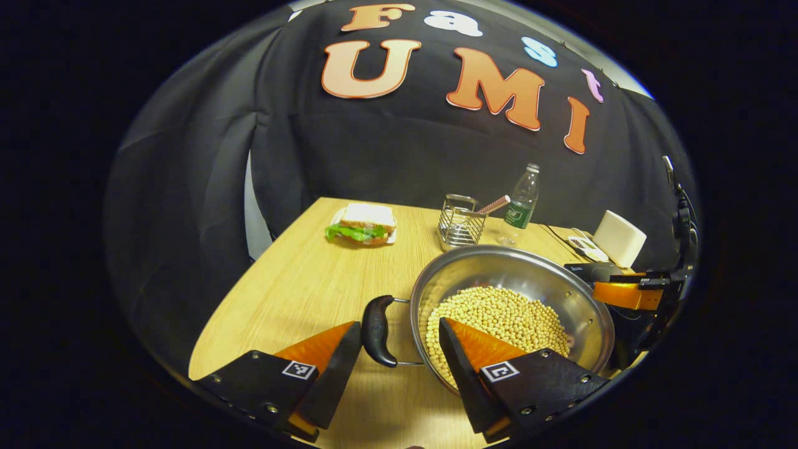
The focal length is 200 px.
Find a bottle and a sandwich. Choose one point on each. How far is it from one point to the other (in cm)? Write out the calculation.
Bottle: pixel (525, 192), depth: about 38.5 cm
Sandwich: pixel (366, 223), depth: about 35.9 cm
Difference in the image plane: about 35.9 cm
Depth difference = 38.5 - 35.9 = 2.6 cm
Distance = sqrt(difference in the image plane^2 + depth difference^2) = sqrt(35.9^2 + 2.6^2) = 36.0 cm
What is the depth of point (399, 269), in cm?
31.7
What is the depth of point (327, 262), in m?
0.305
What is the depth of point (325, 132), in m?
0.571
